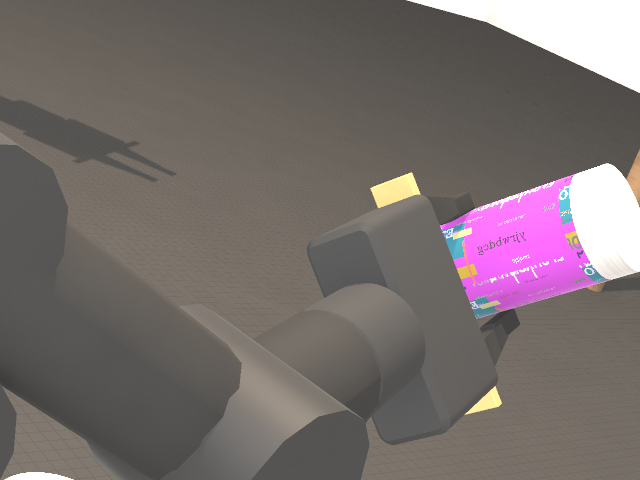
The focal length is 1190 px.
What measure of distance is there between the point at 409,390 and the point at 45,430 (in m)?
0.301

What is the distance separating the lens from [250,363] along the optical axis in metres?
0.402

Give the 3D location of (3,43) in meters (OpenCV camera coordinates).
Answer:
(-0.422, -0.262, 1.592)

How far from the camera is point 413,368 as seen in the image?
19.48 inches

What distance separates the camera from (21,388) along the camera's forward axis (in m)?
0.359

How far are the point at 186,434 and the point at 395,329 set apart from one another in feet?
0.427

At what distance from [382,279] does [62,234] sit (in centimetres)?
19.5

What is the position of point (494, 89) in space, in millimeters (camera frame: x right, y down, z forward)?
(416, -359, 2847)

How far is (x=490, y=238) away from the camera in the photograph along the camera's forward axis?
1.963 ft

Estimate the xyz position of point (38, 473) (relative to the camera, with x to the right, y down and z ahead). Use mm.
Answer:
(-148, 122, 626)

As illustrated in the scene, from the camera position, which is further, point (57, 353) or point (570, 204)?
point (570, 204)

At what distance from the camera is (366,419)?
46.9 cm

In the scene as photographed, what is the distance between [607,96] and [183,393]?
3351 millimetres

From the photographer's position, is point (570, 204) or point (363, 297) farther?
point (570, 204)

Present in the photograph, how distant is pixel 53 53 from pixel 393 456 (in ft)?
3.200

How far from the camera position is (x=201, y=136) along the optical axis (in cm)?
150.2

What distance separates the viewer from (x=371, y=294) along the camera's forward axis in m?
0.495

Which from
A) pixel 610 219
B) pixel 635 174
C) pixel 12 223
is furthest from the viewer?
pixel 635 174

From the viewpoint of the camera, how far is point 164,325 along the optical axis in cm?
37.4

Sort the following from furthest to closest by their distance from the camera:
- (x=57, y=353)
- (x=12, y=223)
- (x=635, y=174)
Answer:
(x=635, y=174)
(x=57, y=353)
(x=12, y=223)

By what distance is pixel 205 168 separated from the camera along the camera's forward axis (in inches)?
54.14

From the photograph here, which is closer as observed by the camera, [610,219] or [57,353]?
[57,353]

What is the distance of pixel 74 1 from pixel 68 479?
153.4 cm
